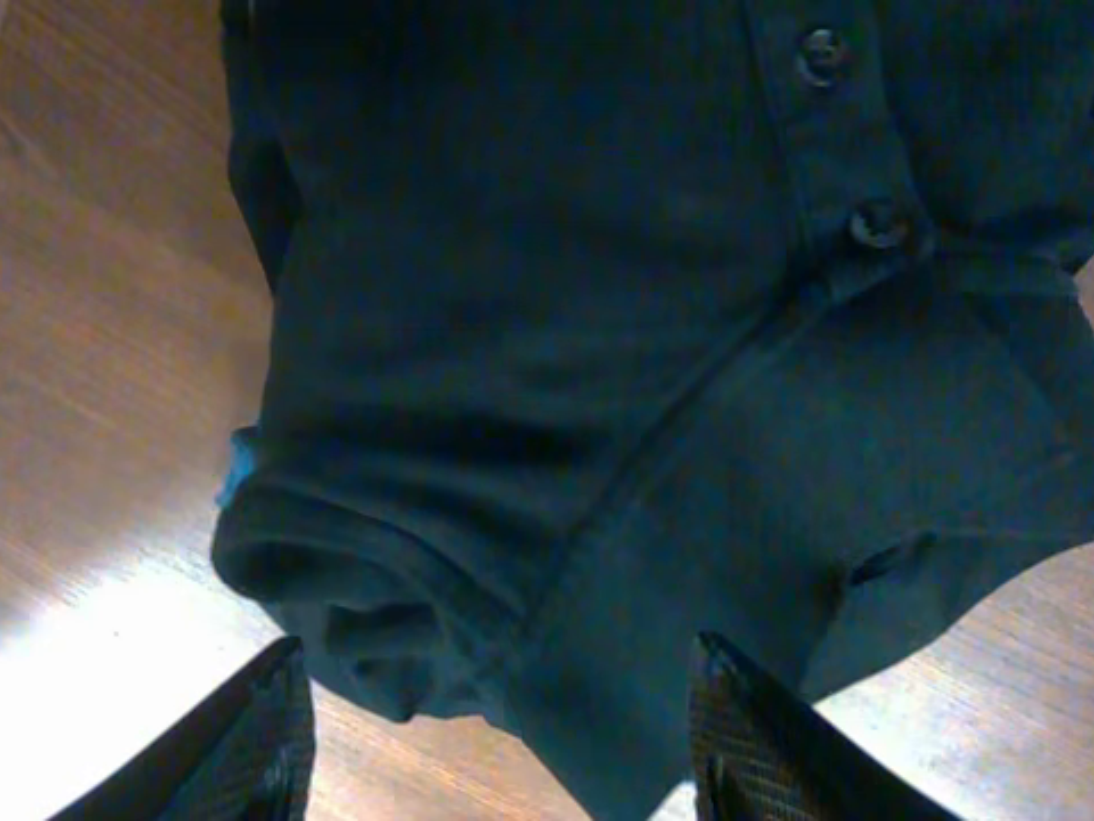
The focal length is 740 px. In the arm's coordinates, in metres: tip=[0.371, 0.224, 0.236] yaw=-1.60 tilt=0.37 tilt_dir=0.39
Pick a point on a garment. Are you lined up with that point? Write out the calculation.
Garment: at (689, 384)
Where the gripper would land: (557, 514)
Offset right in the picture ≈ 0.030 m
Offset up in the picture ≈ 0.031 m
Picture right, in the arm's axes = (cos(yaw), sin(yaw)) = (cos(-1.60), sin(-1.60)) = (-0.029, -1.000)
Picture up, in the arm's axes = (-sin(yaw), cos(yaw)) = (1.000, -0.029)
Move = offset right × picture right + offset up × picture up = 0.030 × (-0.029, -1.000) + 0.031 × (1.000, -0.029) = (0.030, -0.031) m
Target = tip + move = (0.371, 0.224) + (0.030, -0.031) = (0.401, 0.193) m
Length of the move = √(0.030² + (-0.031)²) = 0.043 m
Lined up (within 0.02 m)? 0.043 ≥ 0.02, so no
